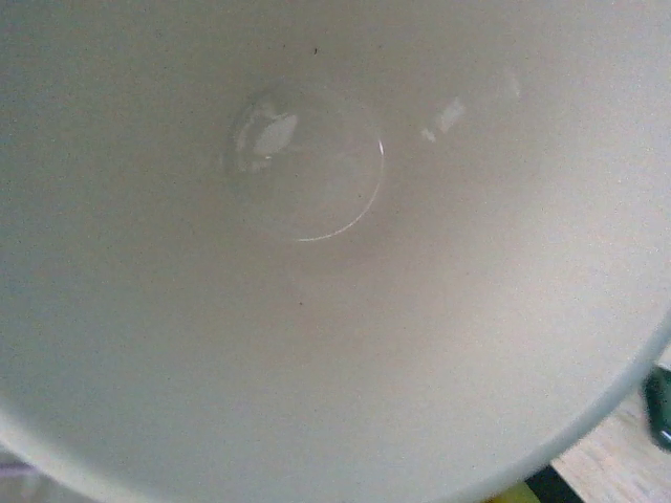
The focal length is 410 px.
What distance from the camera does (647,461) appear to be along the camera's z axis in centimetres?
26.6

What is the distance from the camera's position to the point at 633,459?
270 mm

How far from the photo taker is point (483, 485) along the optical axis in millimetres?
53

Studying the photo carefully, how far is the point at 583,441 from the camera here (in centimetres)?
28.5

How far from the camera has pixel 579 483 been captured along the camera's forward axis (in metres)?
0.277

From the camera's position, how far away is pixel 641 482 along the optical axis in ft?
0.864

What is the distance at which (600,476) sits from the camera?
274 millimetres

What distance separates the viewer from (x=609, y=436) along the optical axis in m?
0.280
